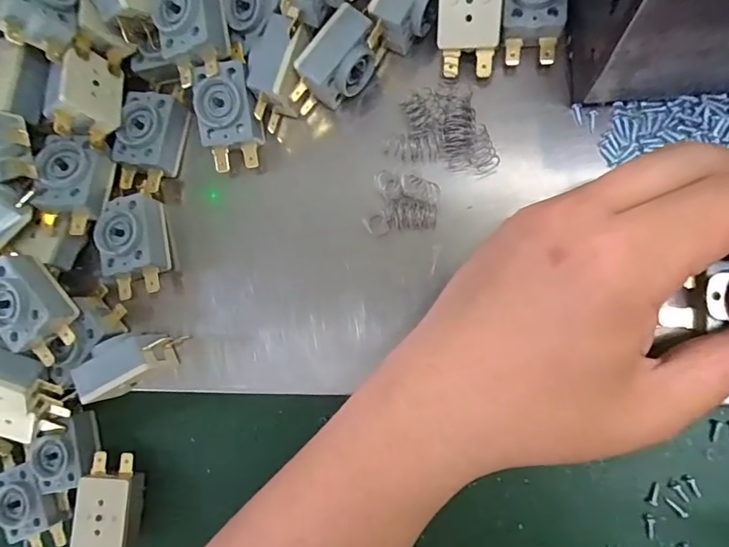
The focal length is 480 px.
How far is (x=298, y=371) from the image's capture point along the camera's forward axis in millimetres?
220

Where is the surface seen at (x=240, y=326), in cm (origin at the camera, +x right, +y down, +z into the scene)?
(-6.0, 2.5, 23.0)

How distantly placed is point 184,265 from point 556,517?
21.4 centimetres

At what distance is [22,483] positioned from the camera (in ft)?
0.81

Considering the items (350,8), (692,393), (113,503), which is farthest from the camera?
(113,503)

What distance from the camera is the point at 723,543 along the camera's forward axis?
20.5 centimetres

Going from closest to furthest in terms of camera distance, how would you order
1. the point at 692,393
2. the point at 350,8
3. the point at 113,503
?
the point at 692,393 → the point at 350,8 → the point at 113,503

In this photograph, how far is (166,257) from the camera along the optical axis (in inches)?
9.26

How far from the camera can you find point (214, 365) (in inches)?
9.06

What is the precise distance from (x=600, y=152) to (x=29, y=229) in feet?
0.88

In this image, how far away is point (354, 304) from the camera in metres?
0.22

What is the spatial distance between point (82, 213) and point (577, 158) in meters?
0.23

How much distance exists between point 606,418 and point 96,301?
0.23 m

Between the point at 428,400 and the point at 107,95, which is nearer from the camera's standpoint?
the point at 428,400

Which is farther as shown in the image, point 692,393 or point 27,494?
point 27,494

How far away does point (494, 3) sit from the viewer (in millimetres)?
201

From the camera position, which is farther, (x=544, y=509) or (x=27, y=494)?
(x=27, y=494)

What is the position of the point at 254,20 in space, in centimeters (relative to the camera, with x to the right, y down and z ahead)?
(-5.1, -11.8, 22.3)

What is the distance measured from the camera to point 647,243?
12.9 centimetres

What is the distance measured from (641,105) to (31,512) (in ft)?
1.16

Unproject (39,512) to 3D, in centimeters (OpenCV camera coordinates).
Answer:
(-16.8, 12.4, 24.7)

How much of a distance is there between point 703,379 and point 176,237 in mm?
231

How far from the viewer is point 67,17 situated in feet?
0.69
